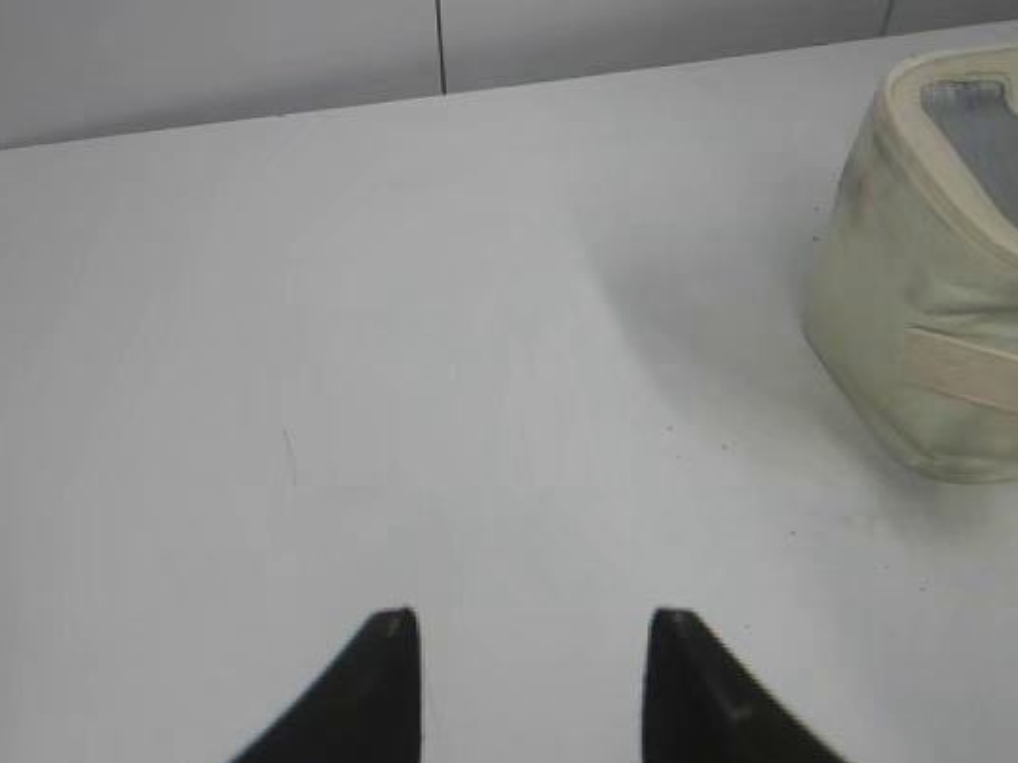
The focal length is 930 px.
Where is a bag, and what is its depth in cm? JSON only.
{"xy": [965, 266], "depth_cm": 35.2}
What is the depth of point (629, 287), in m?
0.533
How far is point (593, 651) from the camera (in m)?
0.378
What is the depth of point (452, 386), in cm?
48.3
